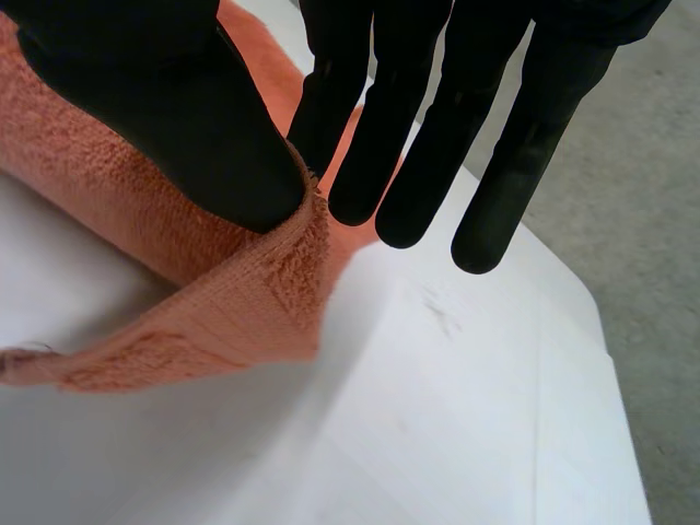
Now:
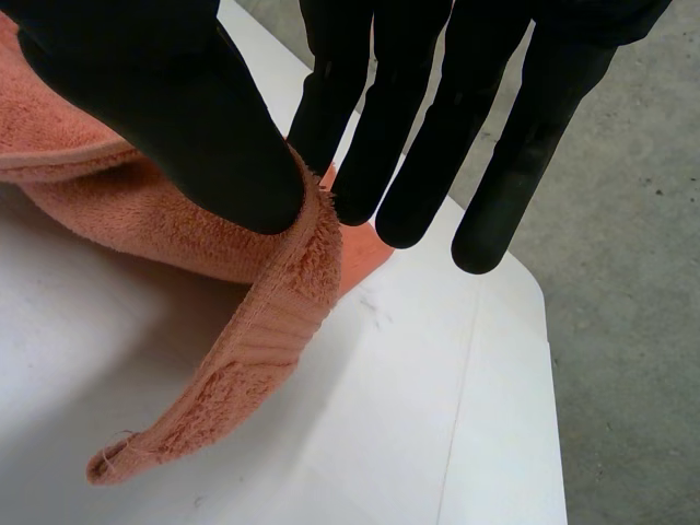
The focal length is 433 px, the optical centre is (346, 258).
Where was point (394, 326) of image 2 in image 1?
[463, 335]
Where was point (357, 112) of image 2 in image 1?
hidden
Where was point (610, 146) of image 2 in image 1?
[680, 147]
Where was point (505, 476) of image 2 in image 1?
[593, 511]
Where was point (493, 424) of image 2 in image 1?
[572, 449]
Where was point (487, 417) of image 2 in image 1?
[565, 440]
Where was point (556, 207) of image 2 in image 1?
[614, 212]
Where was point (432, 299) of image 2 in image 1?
[496, 306]
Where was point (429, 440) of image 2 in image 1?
[512, 467]
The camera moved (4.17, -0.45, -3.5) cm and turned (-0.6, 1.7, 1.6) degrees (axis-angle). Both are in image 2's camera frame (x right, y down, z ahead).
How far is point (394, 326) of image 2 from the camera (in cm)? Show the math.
Match in image 1: (463, 335)
Lens distortion: small
Corrected for the turn = (463, 335) rotated by (0.6, -1.7, -1.6) degrees = (451, 327)
Parallax in x = 451 − 394 = 57 px
Pixels from centre = 451 − 346 = 105 px
Depth = (focal length × move right − pixels from centre × move ahead) ÷ parallax = (433 × 4.17 − 105 × (-3.5)) ÷ 57 = (1805.61 − (-367.5)) ÷ 57 = 2173.11 ÷ 57 = 38.1 cm
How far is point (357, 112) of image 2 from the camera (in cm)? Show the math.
Match in image 1: hidden, so can't triangulate
Estimated depth ≈ 69.7 cm
